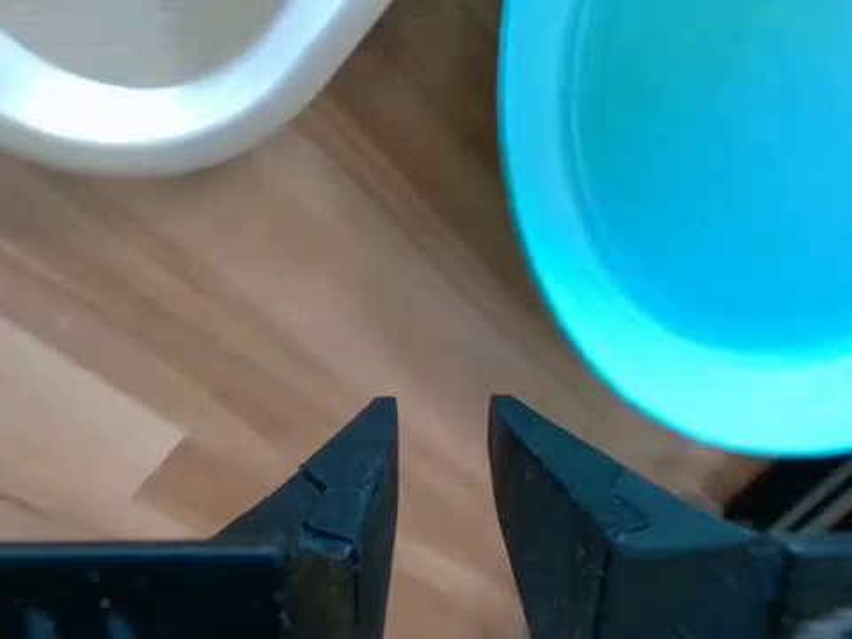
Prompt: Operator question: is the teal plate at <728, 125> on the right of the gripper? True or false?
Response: true

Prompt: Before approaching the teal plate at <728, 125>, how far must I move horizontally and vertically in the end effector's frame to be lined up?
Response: 100 millimeters right and 50 millimeters up

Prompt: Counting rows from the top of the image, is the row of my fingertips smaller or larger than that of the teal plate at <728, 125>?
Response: larger

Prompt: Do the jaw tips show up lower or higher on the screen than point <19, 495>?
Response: higher

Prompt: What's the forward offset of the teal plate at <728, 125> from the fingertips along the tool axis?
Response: roughly 103 millimeters

